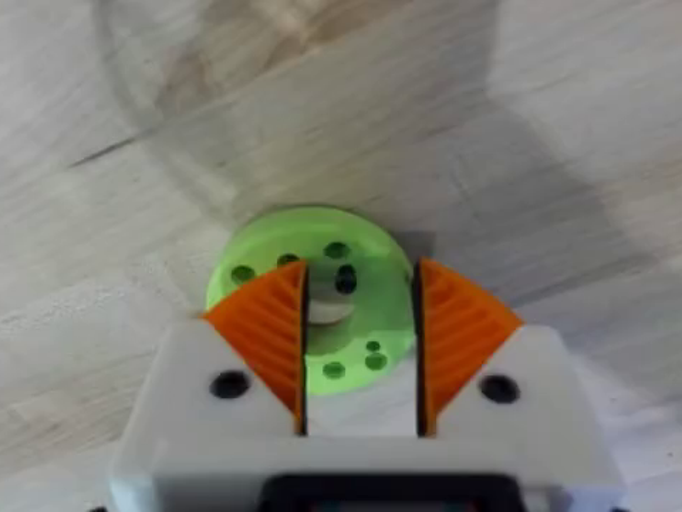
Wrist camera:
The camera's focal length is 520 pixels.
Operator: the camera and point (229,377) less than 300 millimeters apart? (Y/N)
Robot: Y
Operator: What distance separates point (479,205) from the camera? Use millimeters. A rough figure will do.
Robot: 207
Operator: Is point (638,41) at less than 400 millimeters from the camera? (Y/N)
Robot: Y
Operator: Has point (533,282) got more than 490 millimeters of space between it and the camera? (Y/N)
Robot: N
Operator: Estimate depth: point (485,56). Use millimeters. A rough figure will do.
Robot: 178
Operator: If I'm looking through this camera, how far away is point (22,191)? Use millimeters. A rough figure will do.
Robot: 211
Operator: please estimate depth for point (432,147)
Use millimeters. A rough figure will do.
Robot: 196
